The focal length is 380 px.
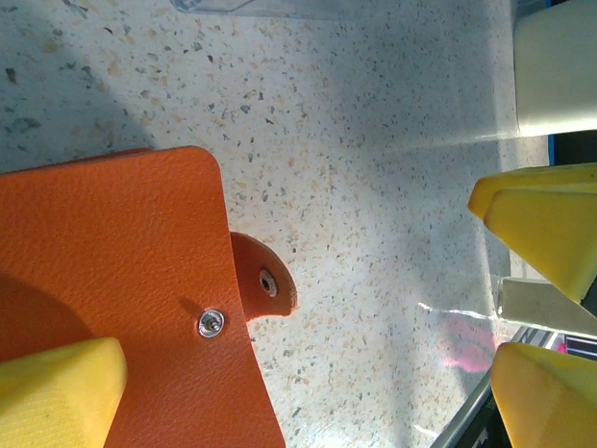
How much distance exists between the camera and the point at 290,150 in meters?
0.159

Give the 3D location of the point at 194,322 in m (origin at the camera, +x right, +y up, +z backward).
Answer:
(-0.029, -0.027, -0.104)

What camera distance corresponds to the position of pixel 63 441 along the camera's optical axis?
0.071 meters

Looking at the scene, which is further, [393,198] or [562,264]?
[393,198]

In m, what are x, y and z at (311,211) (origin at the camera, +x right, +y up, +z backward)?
(0.006, 0.006, -0.169)

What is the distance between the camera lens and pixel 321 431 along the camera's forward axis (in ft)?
0.582

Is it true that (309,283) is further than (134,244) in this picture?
Yes

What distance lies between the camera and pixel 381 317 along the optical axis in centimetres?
21.1

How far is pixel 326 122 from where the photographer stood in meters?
0.175

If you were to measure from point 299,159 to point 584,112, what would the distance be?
1.075 ft

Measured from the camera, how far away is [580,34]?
33.5cm

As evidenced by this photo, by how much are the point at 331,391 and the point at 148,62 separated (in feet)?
0.526

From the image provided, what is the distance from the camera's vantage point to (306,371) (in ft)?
0.554

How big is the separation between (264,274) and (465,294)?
23.1 cm

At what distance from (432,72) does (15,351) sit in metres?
0.260

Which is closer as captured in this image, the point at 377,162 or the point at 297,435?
the point at 297,435

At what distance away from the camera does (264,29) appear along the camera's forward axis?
148 mm
